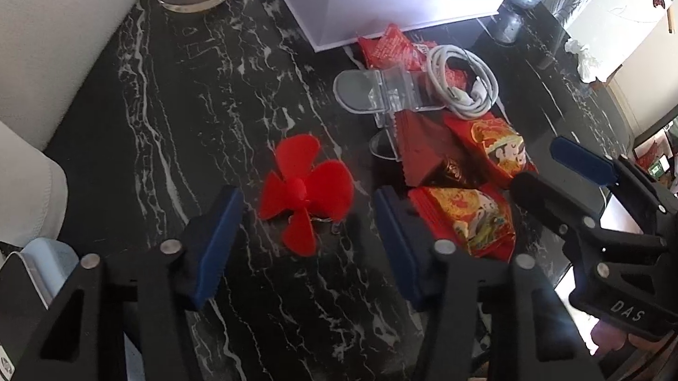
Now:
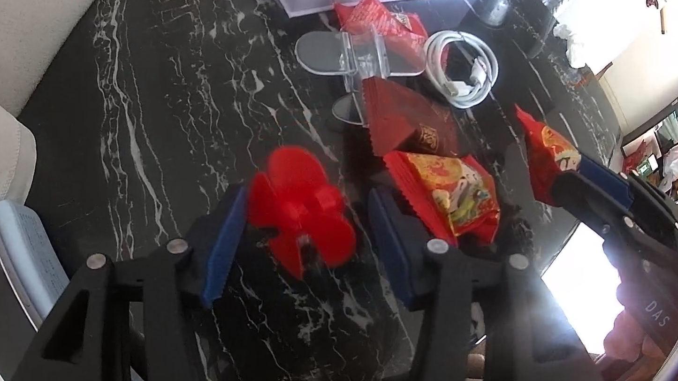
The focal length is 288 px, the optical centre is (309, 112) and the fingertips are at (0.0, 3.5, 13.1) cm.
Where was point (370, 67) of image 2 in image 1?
[397, 100]
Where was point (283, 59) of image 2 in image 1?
[312, 95]
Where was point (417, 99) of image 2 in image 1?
[442, 131]
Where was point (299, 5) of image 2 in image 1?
[324, 40]
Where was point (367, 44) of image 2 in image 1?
[393, 79]
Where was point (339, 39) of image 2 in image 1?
[371, 77]
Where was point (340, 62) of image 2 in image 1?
[370, 98]
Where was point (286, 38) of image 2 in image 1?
[314, 74]
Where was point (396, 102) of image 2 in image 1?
[424, 135]
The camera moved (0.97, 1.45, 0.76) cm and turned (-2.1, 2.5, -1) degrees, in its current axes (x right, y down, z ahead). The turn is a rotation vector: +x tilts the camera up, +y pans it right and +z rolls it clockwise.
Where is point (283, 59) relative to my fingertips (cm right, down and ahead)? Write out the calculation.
Same point in image 1: (312, 95)
Lens distortion: small
Corrected for the turn = (312, 95) rotated by (2.1, -2.5, 1) degrees = (300, 84)
Disparity in y = 84 − 59 = 25 px
Pixels from centre = 84 − 112 = -28 px
Depth = (focal length × move down − pixels from centre × move ahead) ÷ disparity = (288 × 1.45 − (-28) × 0.76) ÷ 25 = (417.6 − (-21.28)) ÷ 25 = 438.88 ÷ 25 = 17.6 cm
Right of the camera = (x − centre x) × depth ÷ focal length = (283 − 309) × 17.6 ÷ 288 = -1.6 cm
Down from the camera = (y − centre y) × depth ÷ focal length = (59 − 112) × 17.6 ÷ 288 = -3.2 cm
Offset = (right, down, depth) − fingertips = (-1.6, -3.2, 17.6) − (0.0, 3.5, 13.1) = (-1.6, -6.7, 4.5) cm
Would the fingertips close on that exact spot? no
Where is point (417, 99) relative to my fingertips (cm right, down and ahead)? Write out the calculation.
Same point in image 1: (442, 131)
Lens distortion: too large to triangulate
Estimated depth ≈ 14.7 cm
Right of the camera ≈ 5.8 cm
Down from the camera ≈ -0.7 cm
Offset = (right, down, depth) − fingertips = (5.8, -0.7, 14.7) − (0.0, 3.5, 13.1) = (5.8, -4.2, 1.6) cm
Would the fingertips close on that exact spot? no
